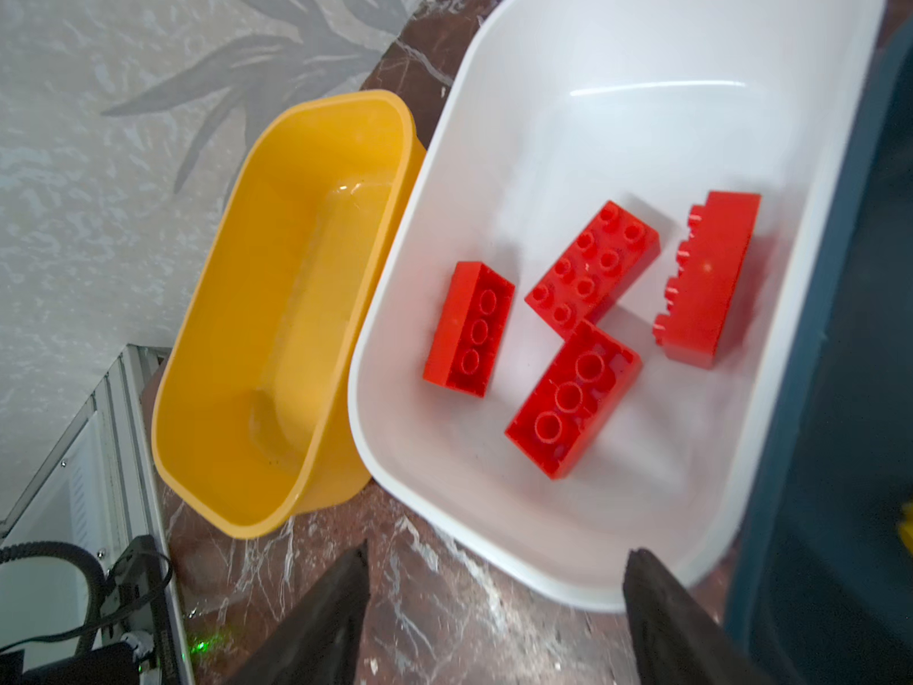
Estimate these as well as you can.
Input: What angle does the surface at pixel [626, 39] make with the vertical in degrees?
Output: 7°
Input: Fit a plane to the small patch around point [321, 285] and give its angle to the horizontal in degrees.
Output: 1°
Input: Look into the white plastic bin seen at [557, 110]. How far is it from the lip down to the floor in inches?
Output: 2.5 inches
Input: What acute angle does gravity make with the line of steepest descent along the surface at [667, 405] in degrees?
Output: 83°
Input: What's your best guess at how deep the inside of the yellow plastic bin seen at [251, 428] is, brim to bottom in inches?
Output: 2.5 inches
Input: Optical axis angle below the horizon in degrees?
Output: 55°
